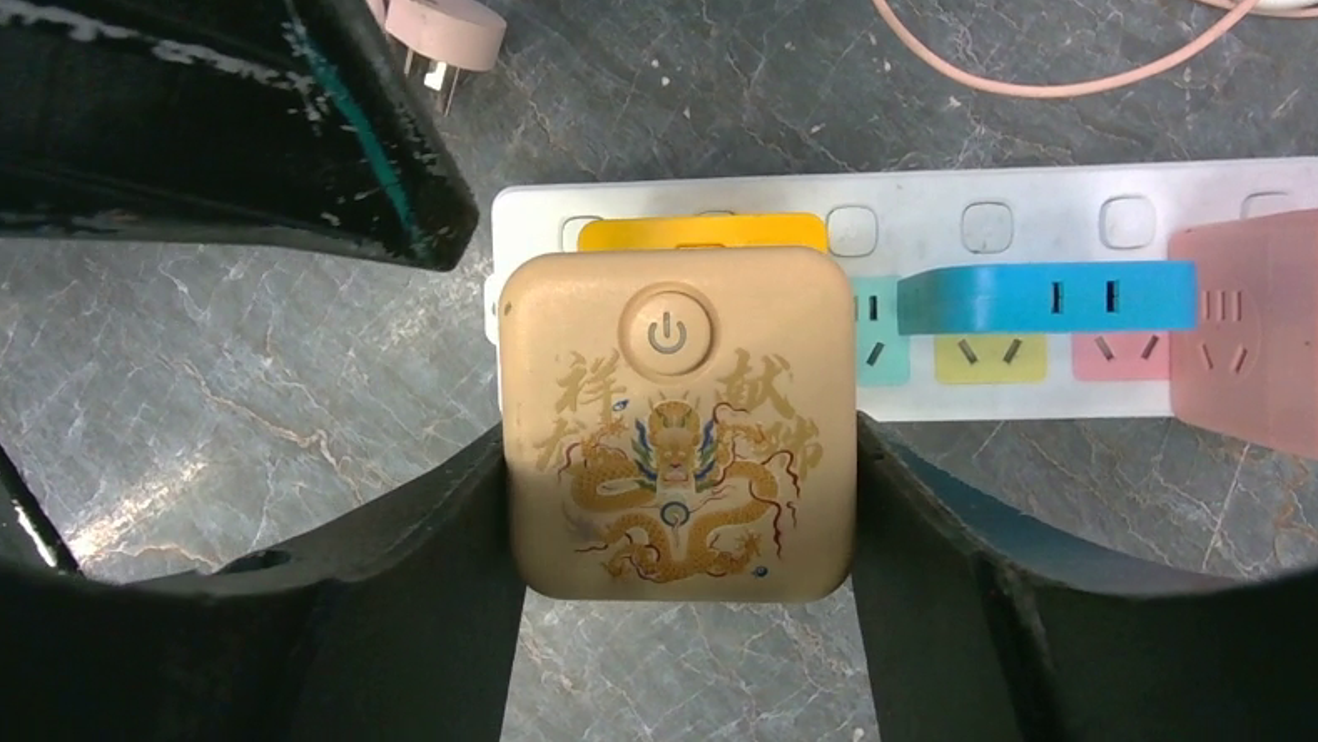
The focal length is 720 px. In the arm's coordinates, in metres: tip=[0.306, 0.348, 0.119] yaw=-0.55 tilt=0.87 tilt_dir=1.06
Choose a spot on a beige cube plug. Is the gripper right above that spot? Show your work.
Beige cube plug: at (679, 425)
Where the gripper would land: (688, 424)
Error right in the image ≈ 0.001 m
Error up in the image ≈ 0.004 m
Image right, in the arm's axes = (cos(yaw), sin(yaw)) = (cos(-0.55), sin(-0.55)) = (0.853, -0.523)
Image up, in the arm's axes = (-sin(yaw), cos(yaw)) = (0.523, 0.853)
Move = error right × image right + error up × image up = 0.001 × (0.853, -0.523) + 0.004 × (0.523, 0.853) = (0.003, 0.003) m
Goal = tip + move = (0.306, 0.348) + (0.003, 0.003) = (0.309, 0.351) m
Distance to move = √(0.003² + 0.003²) = 0.004 m
Lined up (within 0.02 m)? 0.004 < 0.02, so yes
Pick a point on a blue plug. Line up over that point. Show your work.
Blue plug: at (1044, 294)
Where the gripper would land: (688, 424)
Error right in the image ≈ 0.081 m
Error up in the image ≈ 0.027 m
Image right, in the arm's axes = (cos(yaw), sin(yaw)) = (cos(-0.55), sin(-0.55)) = (0.853, -0.523)
Image up, in the arm's axes = (-sin(yaw), cos(yaw)) = (0.523, 0.853)
Move = error right × image right + error up × image up = 0.081 × (0.853, -0.523) + 0.027 × (0.523, 0.853) = (0.083, -0.019) m
Goal = tip + move = (0.306, 0.348) + (0.083, -0.019) = (0.389, 0.329) m
Distance to move = √(0.083² + (-0.019)²) = 0.085 m
Already lined up (within 0.02 m)? 0.085 ≥ 0.02, so no
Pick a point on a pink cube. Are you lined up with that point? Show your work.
Pink cube: at (1295, 333)
Where the gripper would land: (688, 424)
Error right in the image ≈ 0.143 m
Error up in the image ≈ 0.018 m
Image right, in the arm's axes = (cos(yaw), sin(yaw)) = (cos(-0.55), sin(-0.55)) = (0.853, -0.523)
Image up, in the arm's axes = (-sin(yaw), cos(yaw)) = (0.523, 0.853)
Move = error right × image right + error up × image up = 0.143 × (0.853, -0.523) + 0.018 × (0.523, 0.853) = (0.131, -0.059) m
Goal = tip + move = (0.306, 0.348) + (0.131, -0.059) = (0.437, 0.289) m
Distance to move = √(0.131² + (-0.059)²) = 0.144 m
Lined up (within 0.02 m)? 0.144 ≥ 0.02, so no
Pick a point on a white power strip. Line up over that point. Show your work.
White power strip: at (1029, 191)
Where the gripper would land: (688, 424)
Error right in the image ≈ 0.101 m
Error up in the image ≈ 0.062 m
Image right, in the arm's axes = (cos(yaw), sin(yaw)) = (cos(-0.55), sin(-0.55)) = (0.853, -0.523)
Image up, in the arm's axes = (-sin(yaw), cos(yaw)) = (0.523, 0.853)
Move = error right × image right + error up × image up = 0.101 × (0.853, -0.523) + 0.062 × (0.523, 0.853) = (0.119, 0.000) m
Goal = tip + move = (0.306, 0.348) + (0.119, 0.000) = (0.425, 0.348) m
Distance to move = √(0.119² + 0.000²) = 0.119 m
Already lined up (within 0.02 m)? 0.119 ≥ 0.02, so no
